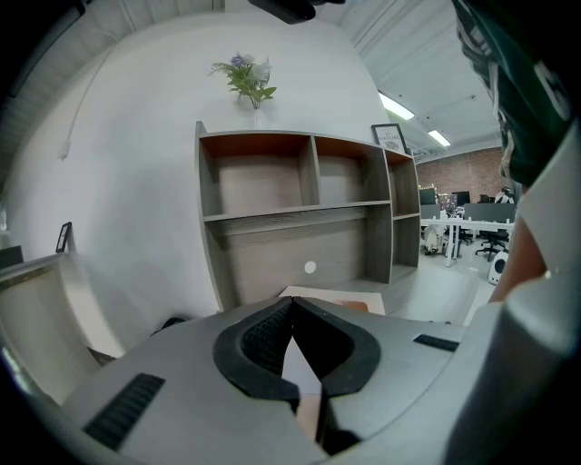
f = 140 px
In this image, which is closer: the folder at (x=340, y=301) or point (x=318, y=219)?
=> The folder at (x=340, y=301)
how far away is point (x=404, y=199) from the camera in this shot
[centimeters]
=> 61 centimeters
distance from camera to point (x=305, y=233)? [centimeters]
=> 50 centimeters
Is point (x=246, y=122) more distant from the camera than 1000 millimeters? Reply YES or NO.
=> NO
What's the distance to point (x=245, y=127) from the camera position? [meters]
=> 0.41 meters
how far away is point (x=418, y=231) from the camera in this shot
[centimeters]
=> 56 centimeters
